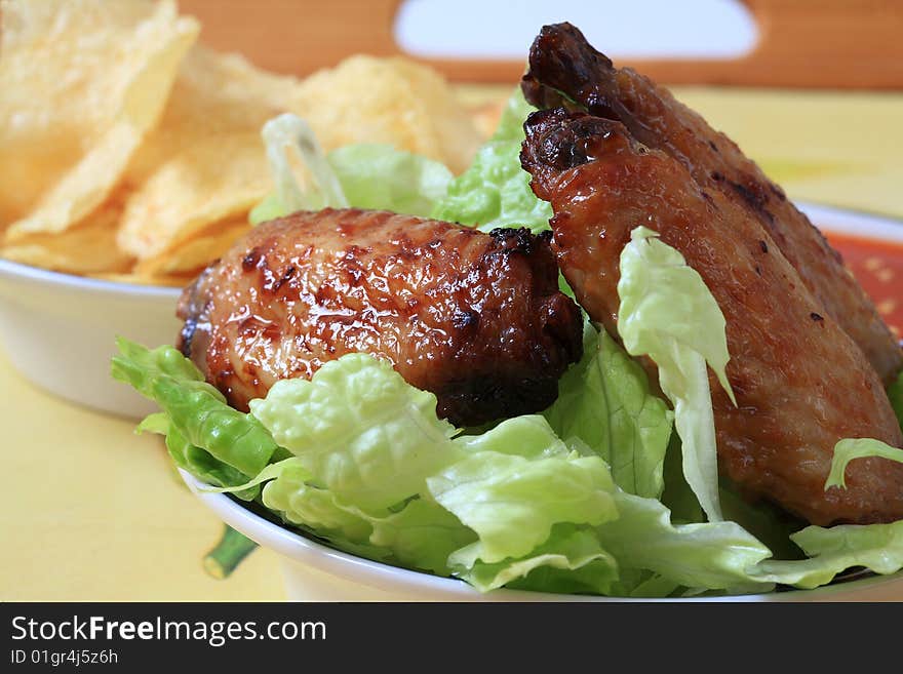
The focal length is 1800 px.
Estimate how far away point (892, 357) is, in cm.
36.6
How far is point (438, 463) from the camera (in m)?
0.30
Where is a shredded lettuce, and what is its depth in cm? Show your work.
Position in the image: (677, 348)
Endpoints: (644, 227), (720, 518)
Apparent span = sqrt((720 - 644)^2 + (518 - 227)^2) = 301 px
Real span ≈ 5.0 cm
Distance = focal length * real span / apparent span = 1800 * 5.0 / 301 = 29.9 cm
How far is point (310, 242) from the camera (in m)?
0.34
